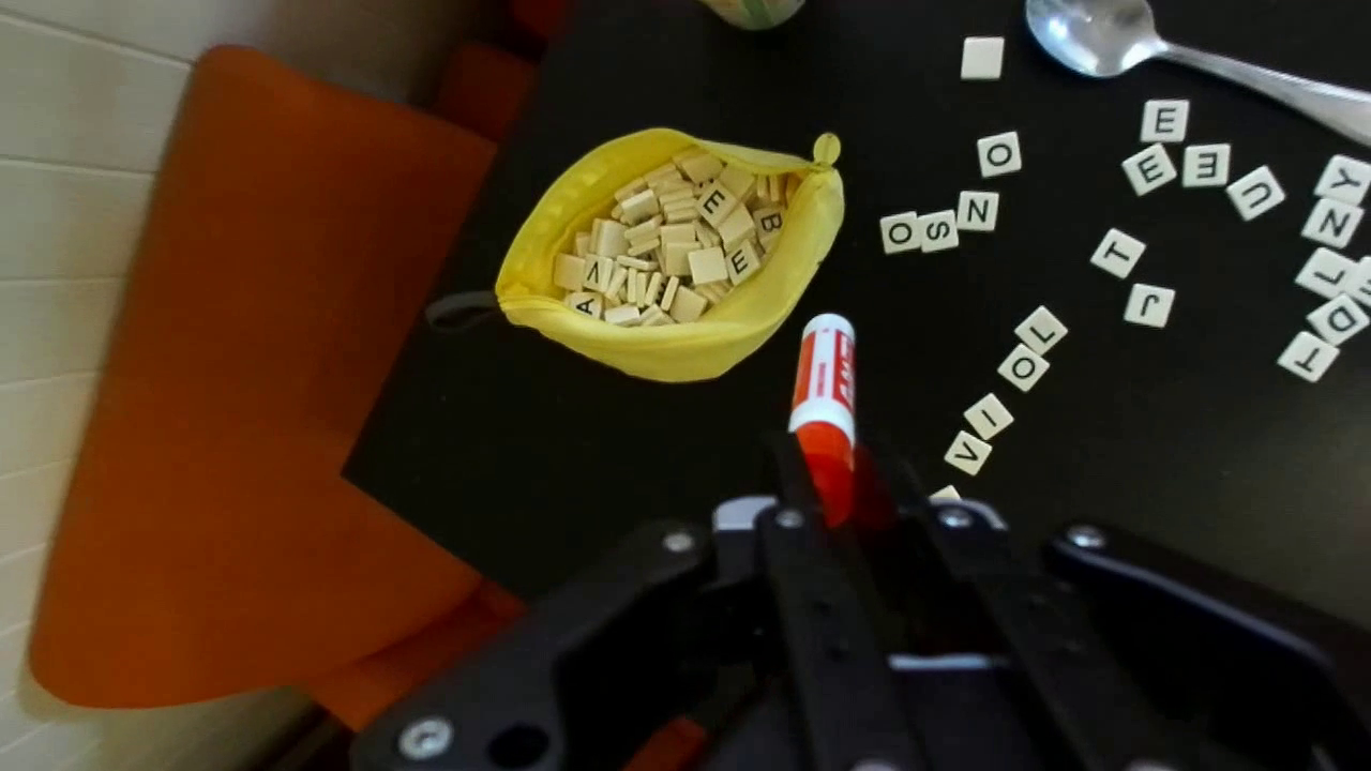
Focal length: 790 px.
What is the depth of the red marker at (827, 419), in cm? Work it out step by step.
Physical size ~ 1.4 cm
Opposite edges: (789, 421), (854, 419)
Apparent size = sqrt((854 - 789)**2 + (421 - 419)**2) = 65 px
Distance = focal length * physical size / apparent size = 790 * 1.4 / 65 = 17.0 cm
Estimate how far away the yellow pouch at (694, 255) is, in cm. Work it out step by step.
Physical size ~ 16.3 cm
Opposite edges: (509, 250), (822, 260)
Apparent size = sqrt((822 - 509)**2 + (260 - 250)**2) = 313 px
Distance = focal length * physical size / apparent size = 790 * 16.3 / 313 = 41.1 cm
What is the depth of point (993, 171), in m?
0.405
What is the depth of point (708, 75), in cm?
43.0
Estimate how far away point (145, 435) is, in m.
0.601
